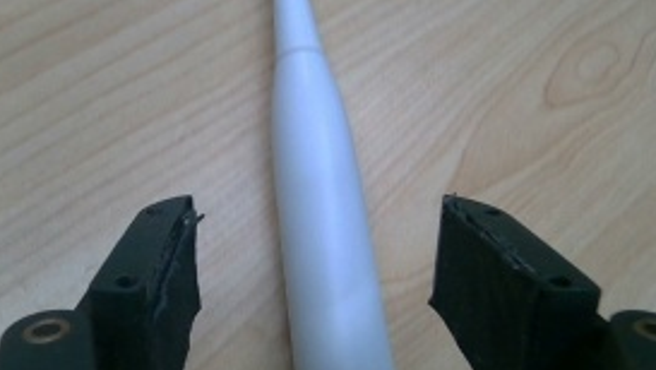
Input: Checking: how far is the surface at (361, 246) from my camera right now (metres)? Tell me briefly.
Output: From the lens, the surface at (361, 246) is about 0.143 m away.
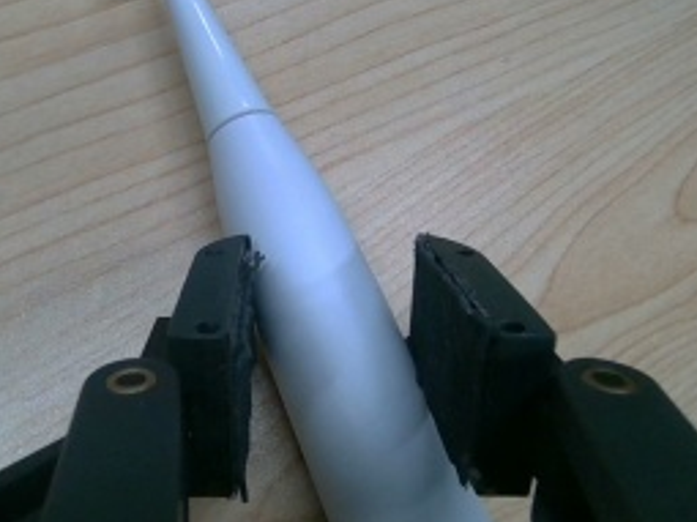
Input: Checking: how far is the surface at (523, 351) from my camera right now (metres)? Tell me briefly.
Output: From the lens, the surface at (523, 351) is about 0.074 m away.
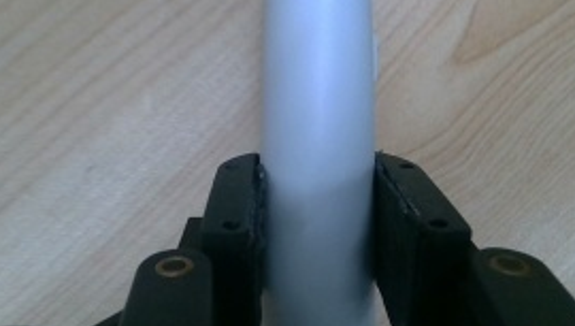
Input: Checking: how far is the surface at (143, 297) from my camera right now (metres)? Tell me briefly.
Output: From the lens, the surface at (143, 297) is about 0.063 m away.
